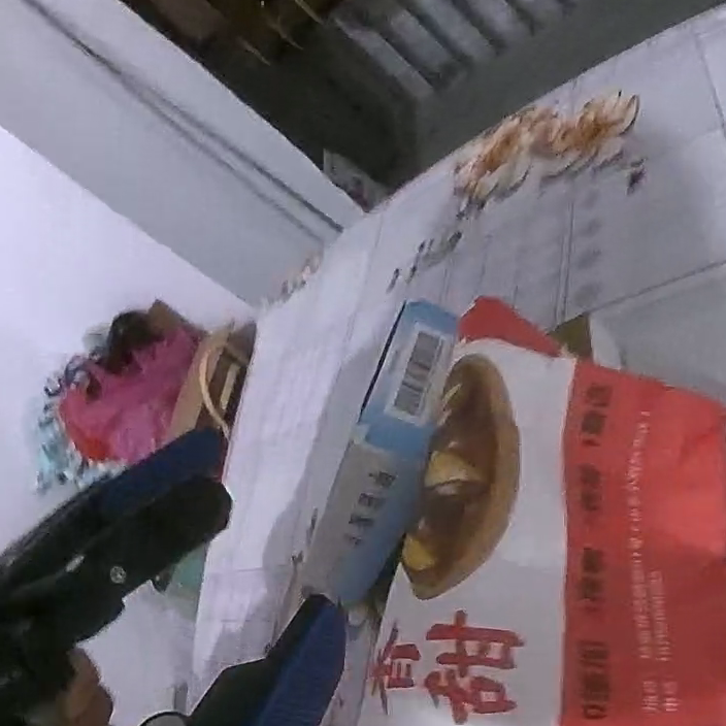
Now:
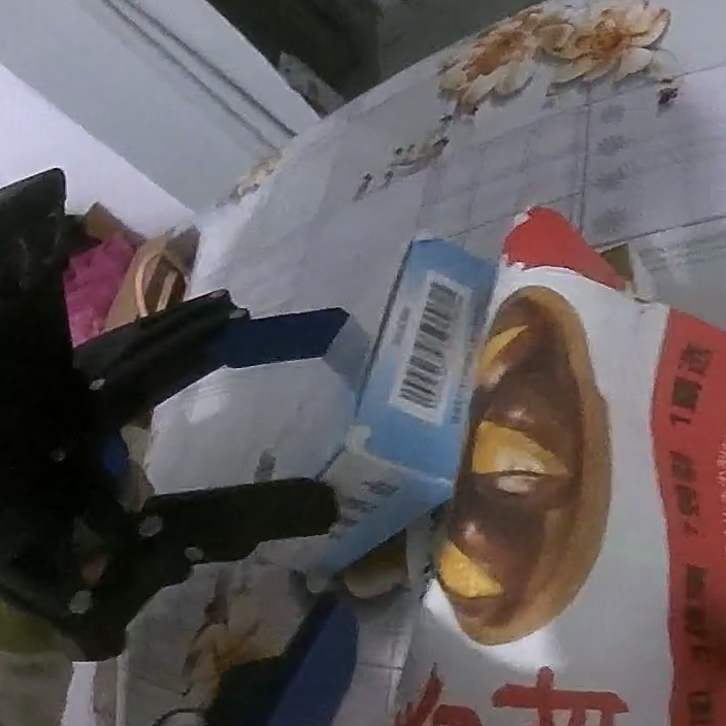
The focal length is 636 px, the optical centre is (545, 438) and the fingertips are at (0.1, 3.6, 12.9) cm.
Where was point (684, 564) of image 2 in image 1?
[582, 546]
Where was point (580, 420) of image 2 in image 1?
[494, 443]
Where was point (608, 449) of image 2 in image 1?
[518, 462]
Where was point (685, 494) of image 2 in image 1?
[588, 496]
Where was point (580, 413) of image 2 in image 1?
[494, 438]
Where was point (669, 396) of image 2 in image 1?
[580, 425]
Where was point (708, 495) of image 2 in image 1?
[613, 498]
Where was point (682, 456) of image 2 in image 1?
[590, 469]
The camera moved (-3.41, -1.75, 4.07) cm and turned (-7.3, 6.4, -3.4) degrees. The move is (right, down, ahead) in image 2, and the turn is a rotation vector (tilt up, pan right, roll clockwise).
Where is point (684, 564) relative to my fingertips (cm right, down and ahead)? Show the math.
In image 1: (582, 546)
Lens distortion: small
Without the rotation = (582, 546) rotated by (7.3, -6.4, 3.4) degrees = (507, 464)
Shift in x = 507 - 684 = -177 px
Pixels from centre = 507 - 545 = -38 px
Depth = (focal length * move right - pixels from centre * move ahead) / shift = (636 * (-3.41) - (-38) * 4.07) / (-177) = (-2168.76 - (-154.66)) / (-177) = -2014.1 / (-177) = 11.4 cm
Right of the camera = (x - centre x) * depth / focal length = (684 - 545) * 11.4 / 636 = 2.5 cm
Down from the camera = (y - centre y) * depth / focal length = (564 - 438) * 11.4 / 636 = 2.3 cm
Offset = (right, down, depth) - fingertips = (2.5, 2.3, 11.4) - (0.1, 3.6, 12.9) = (2.4, -1.3, -1.5) cm
Would closing now pinch that exact spot? maybe
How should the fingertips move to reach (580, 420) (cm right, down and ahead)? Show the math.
In image 1: (494, 443)
Lens distortion: small
Without the rotation = (494, 443) rotated by (7.3, -6.4, 3.4) degrees = (423, 356)
Shift in x = 423 - 580 = -157 px
Pixels from centre = 423 - 545 = -122 px
Depth = (focal length * move right - pixels from centre * move ahead) / shift = (636 * (-3.41) - (-122) * 4.07) / (-157) = (-2168.76 - (-496.54)) / (-157) = -1672.22 / (-157) = 10.7 cm
Right of the camera = (x - centre x) * depth / focal length = (580 - 545) * 10.7 / 636 = 0.6 cm
Down from the camera = (y - centre y) * depth / focal length = (420 - 438) * 10.7 / 636 = -0.3 cm
Offset = (right, down, depth) - fingertips = (0.6, -0.3, 10.7) - (0.1, 3.6, 12.9) = (0.5, -3.9, -2.2) cm
Would closing now pinch that exact spot? no
